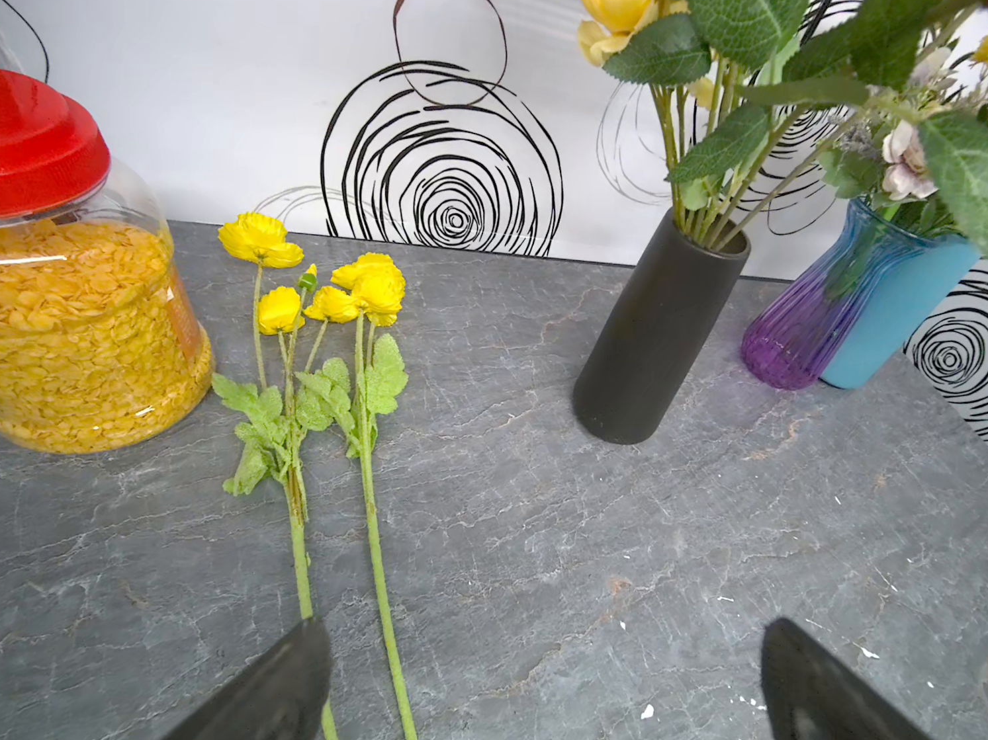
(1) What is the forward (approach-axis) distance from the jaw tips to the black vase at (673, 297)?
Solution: 10.7in
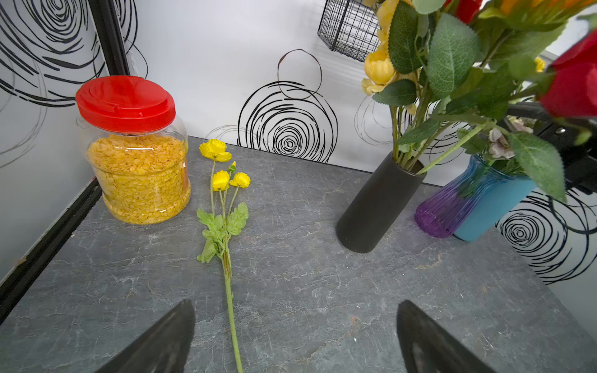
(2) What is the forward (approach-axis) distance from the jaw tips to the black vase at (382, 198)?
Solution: 10.6in
